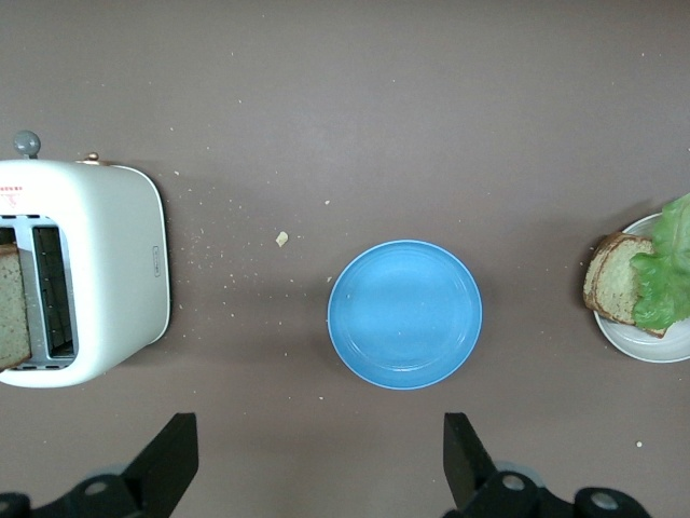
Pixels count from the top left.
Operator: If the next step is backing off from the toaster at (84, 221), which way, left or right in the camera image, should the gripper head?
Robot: Right.
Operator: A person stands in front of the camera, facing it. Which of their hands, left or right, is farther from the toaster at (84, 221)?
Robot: Left.
